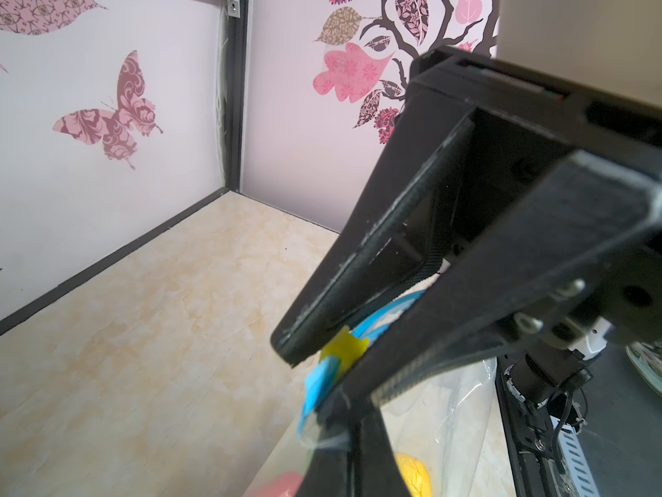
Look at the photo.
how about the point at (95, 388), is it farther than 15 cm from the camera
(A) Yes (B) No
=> (A) Yes
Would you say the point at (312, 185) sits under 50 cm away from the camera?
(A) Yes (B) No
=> (B) No
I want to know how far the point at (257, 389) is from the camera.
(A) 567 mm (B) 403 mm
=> (B) 403 mm
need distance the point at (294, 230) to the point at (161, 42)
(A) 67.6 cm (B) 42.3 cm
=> (B) 42.3 cm
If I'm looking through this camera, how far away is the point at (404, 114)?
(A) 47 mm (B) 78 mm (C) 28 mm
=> (B) 78 mm
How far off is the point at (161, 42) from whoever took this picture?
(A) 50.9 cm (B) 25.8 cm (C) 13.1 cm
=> (A) 50.9 cm
